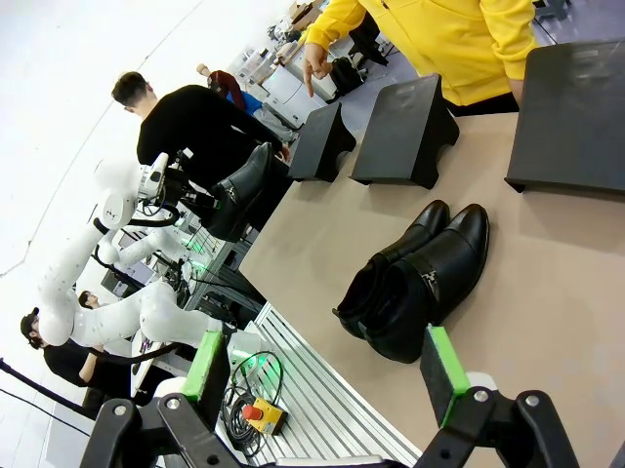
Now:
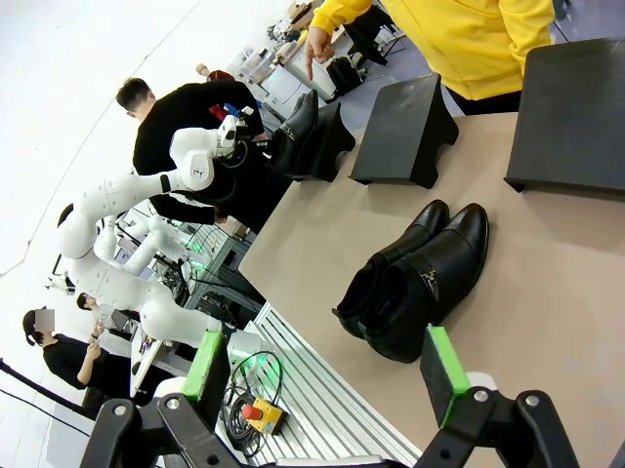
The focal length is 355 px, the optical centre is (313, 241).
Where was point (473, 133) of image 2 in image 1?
[473, 133]
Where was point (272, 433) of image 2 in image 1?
[273, 433]
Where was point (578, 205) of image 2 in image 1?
[578, 205]
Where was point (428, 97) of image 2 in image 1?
[428, 98]
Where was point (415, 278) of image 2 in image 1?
[415, 278]
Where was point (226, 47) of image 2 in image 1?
[226, 47]
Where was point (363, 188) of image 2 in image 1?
[364, 188]
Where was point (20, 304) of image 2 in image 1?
[19, 304]
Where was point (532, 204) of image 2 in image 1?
[532, 204]
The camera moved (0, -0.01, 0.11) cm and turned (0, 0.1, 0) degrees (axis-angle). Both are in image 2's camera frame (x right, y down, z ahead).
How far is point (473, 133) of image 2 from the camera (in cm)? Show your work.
Match in image 1: (473, 133)
Lens distortion: too large to triangulate
Depth by eye ~ 65.4 cm
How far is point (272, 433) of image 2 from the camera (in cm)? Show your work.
Match in image 1: (273, 433)
Lens distortion: too large to triangulate
Depth by eye ~ 82.9 cm
